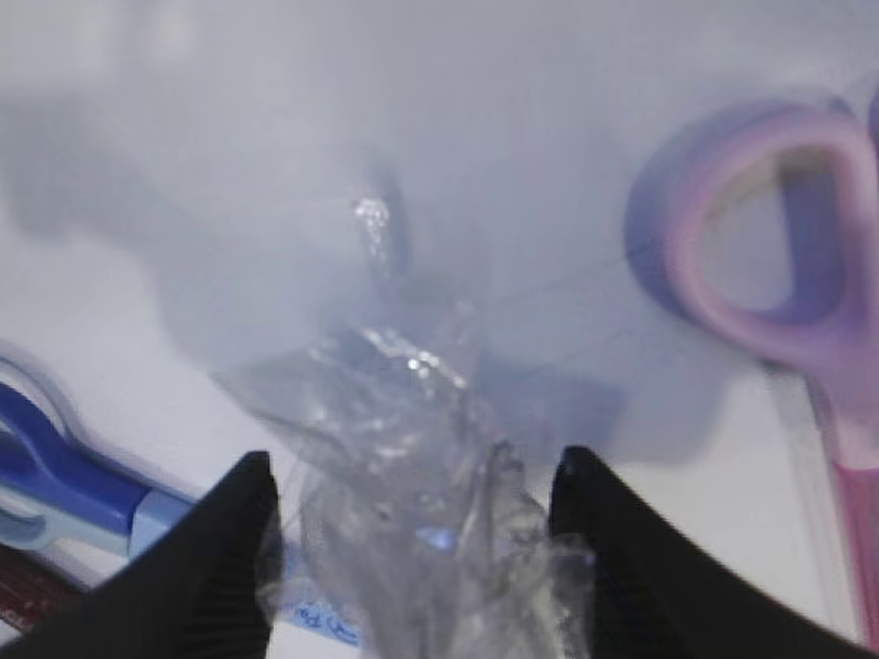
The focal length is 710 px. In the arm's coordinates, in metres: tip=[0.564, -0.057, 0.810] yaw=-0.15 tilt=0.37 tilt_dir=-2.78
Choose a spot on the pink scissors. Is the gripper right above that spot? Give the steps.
Pink scissors: pixel (831, 348)
Going straight down, the gripper lands at: (411, 469)
Error right in the picture ≈ 0.057 m
Error up in the picture ≈ 0.029 m
Picture right, in the arm's axes = (cos(yaw), sin(yaw)) = (cos(-0.15), sin(-0.15)) = (0.989, -0.149)
Picture up, in the arm's axes = (-sin(yaw), cos(yaw)) = (0.149, 0.989)
Move = error right * picture right + error up * picture up = 0.057 * (0.989, -0.149) + 0.029 * (0.149, 0.989) = (0.061, 0.020) m
New position = tip + move = (0.564, -0.057) + (0.061, 0.020) = (0.625, -0.037) m
Distance to move = sqrt(0.061^2 + 0.020^2) = 0.064 m
Lined up (within 0.02 m)? 0.064 >= 0.02, so no
